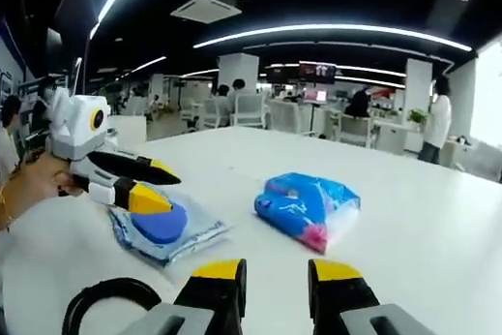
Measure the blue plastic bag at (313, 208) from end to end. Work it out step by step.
Real size ≈ 14.1 cm
Opposite edges: (267, 181), (348, 229)
Size in pixels = sqrt((348 - 267)^2 + (229 - 181)^2) = 94 px
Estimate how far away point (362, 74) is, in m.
4.45
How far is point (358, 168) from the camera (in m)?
0.58
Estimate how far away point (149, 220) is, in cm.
25.2
